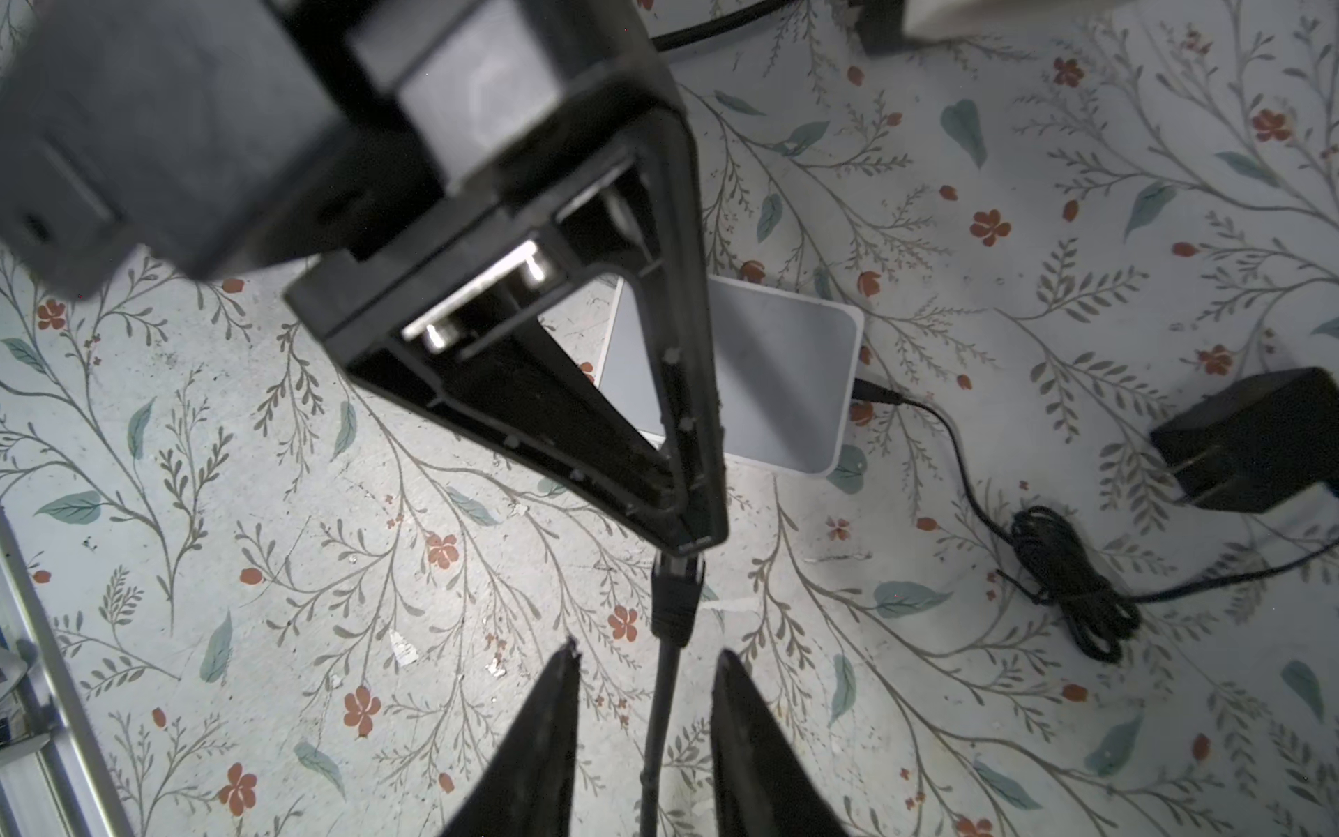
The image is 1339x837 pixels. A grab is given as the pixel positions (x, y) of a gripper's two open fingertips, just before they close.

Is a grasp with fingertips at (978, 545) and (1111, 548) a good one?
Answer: Yes

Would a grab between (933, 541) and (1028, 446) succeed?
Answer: No

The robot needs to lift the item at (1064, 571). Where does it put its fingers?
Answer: [[978, 493], [1156, 640]]

